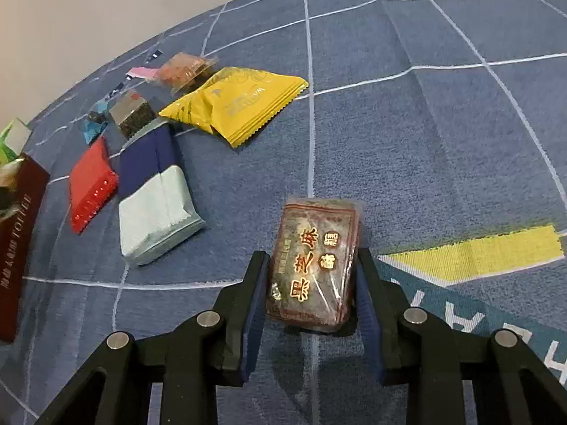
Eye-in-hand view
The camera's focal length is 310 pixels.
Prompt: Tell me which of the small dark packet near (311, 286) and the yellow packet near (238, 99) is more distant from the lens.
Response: the yellow packet

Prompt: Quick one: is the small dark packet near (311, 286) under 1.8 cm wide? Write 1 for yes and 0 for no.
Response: 0

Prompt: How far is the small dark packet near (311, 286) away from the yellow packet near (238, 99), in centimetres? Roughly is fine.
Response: about 14 cm

